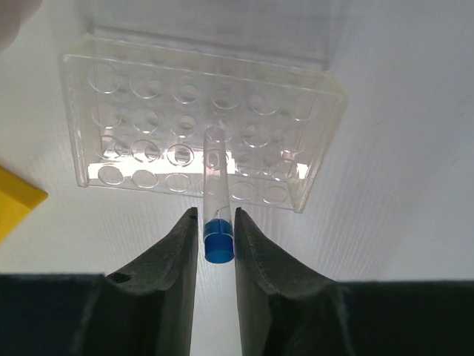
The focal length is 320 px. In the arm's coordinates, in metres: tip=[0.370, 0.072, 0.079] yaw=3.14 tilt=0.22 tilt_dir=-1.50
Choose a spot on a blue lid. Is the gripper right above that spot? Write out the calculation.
Blue lid: pixel (218, 228)
Where the gripper would land: (216, 214)
Offset right in the image ≈ 0.001 m
Offset up in the image ≈ 0.003 m
Image right, in the arm's axes = (cos(yaw), sin(yaw)) = (cos(3.14), sin(3.14)) = (-1.000, 0.002)
Image up, in the arm's axes = (-sin(yaw), cos(yaw)) = (-0.002, -1.000)
Move = offset right × image right + offset up × image up = 0.001 × (-1.000, 0.002) + 0.003 × (-0.002, -1.000) = (-0.001, -0.003) m
New position = tip + move = (0.370, 0.072) + (-0.001, -0.003) = (0.369, 0.069) m
Distance to move = √((-0.001)² + (-0.003)²) = 0.003 m
Lined up (within 0.02 m)? 0.003 < 0.02, so yes
